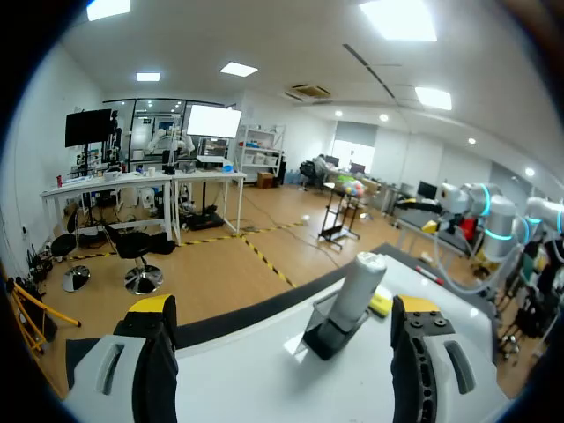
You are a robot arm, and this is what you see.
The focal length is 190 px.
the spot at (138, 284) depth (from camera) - 1.068 m.
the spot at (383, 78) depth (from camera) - 2.005 m.
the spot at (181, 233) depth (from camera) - 1.959 m.
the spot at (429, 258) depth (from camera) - 2.201 m.
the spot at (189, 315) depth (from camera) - 1.027 m.
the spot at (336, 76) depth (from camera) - 2.470 m.
